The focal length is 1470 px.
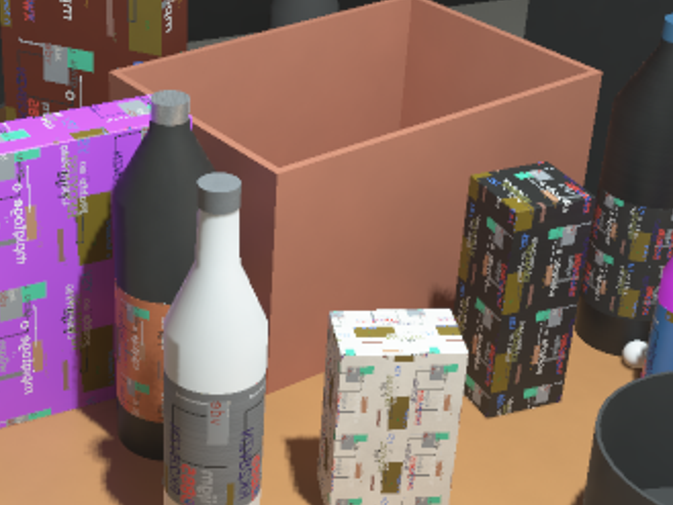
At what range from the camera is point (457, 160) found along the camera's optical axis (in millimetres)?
1344

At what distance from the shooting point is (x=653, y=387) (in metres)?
1.18

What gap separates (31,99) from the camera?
5.189 feet

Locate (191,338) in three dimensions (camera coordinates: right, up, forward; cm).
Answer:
(-10.2, -6.1, 103.3)

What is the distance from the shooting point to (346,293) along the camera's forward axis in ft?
4.34

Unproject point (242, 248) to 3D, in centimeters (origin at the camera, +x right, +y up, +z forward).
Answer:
(-8.1, 0.4, 127.7)

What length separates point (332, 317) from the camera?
1130 millimetres

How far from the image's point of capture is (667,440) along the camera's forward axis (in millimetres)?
1210

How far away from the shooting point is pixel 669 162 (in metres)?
1.31

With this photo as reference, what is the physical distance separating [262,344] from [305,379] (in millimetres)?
288

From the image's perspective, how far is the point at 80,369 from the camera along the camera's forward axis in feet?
4.12

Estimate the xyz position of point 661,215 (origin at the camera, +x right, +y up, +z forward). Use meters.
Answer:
(0.278, 0.031, 1.333)

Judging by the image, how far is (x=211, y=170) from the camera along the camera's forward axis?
1.13 m
